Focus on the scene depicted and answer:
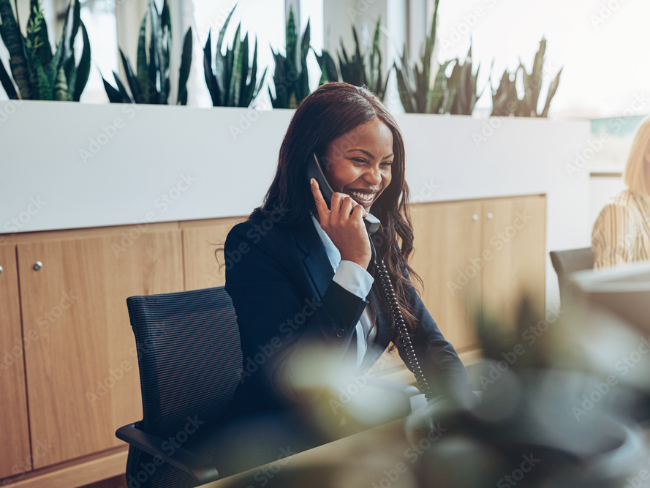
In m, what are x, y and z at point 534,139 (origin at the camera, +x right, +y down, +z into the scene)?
(1.21, -0.60, 3.17)

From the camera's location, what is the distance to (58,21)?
18.9 ft

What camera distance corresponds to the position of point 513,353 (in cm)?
45

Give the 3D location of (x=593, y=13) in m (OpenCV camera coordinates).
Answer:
(1.63, -1.40, 3.34)

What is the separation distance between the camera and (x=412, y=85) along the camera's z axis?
3.37m

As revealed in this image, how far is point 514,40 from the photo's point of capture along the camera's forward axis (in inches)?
141

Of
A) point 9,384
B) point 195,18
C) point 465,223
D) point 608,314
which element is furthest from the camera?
point 195,18

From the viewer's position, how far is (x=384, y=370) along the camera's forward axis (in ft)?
8.96

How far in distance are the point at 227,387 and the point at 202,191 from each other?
3.36 ft

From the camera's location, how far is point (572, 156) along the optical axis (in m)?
3.41

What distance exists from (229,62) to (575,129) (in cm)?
225

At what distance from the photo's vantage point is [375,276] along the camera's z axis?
4.03 ft

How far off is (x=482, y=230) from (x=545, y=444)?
2.54 m

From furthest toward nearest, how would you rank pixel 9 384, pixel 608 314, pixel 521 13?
1. pixel 521 13
2. pixel 9 384
3. pixel 608 314

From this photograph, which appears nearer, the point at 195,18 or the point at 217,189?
the point at 217,189

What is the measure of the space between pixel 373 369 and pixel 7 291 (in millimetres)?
1611

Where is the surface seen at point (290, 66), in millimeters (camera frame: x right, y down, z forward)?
(-153, -786, 2411)

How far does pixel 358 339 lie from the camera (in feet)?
3.81

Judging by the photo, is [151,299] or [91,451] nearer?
[151,299]

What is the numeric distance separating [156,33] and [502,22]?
8.14 feet

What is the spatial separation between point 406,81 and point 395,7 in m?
1.36

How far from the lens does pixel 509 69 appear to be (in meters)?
3.12

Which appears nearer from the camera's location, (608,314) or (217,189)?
(608,314)
